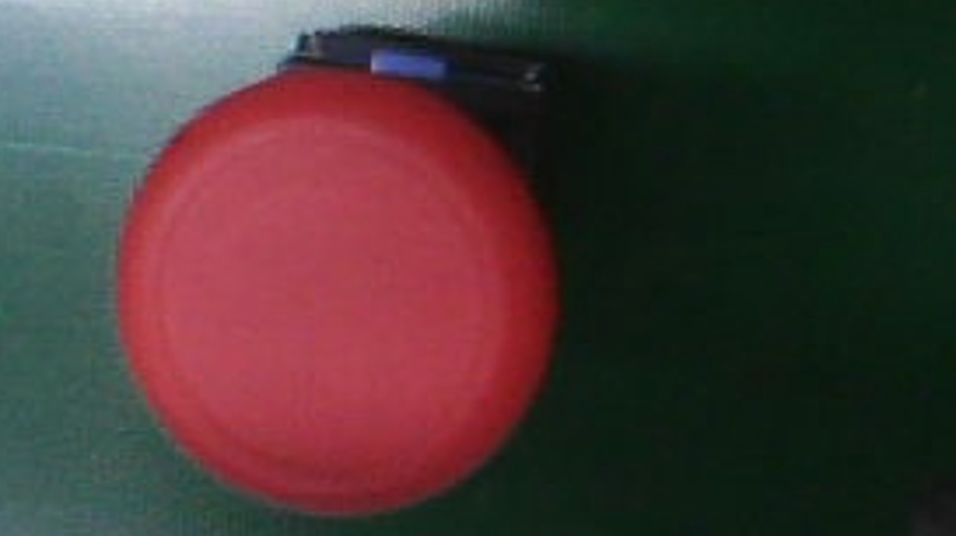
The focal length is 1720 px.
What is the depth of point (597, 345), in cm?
21.7
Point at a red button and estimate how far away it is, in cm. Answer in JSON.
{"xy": [334, 246], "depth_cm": 14.3}
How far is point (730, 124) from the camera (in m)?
0.21
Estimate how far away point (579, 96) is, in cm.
21.4
